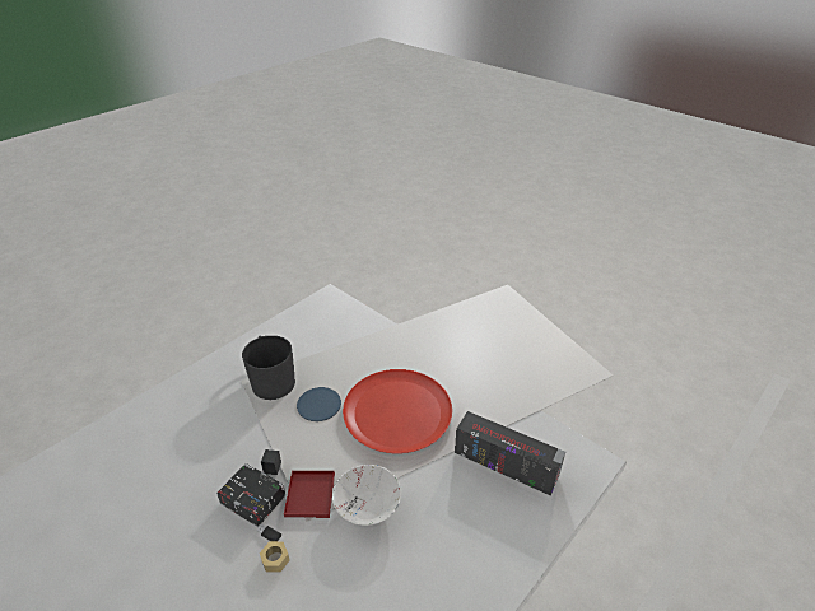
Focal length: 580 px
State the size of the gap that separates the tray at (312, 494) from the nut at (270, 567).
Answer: 0.052 metres
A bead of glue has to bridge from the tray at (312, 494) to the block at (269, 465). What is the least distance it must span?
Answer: 0.025 metres
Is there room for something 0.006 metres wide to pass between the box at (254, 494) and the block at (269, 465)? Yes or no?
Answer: Yes
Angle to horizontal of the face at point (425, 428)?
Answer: 0 degrees
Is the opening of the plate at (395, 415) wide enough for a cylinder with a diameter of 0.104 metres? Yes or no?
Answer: Yes
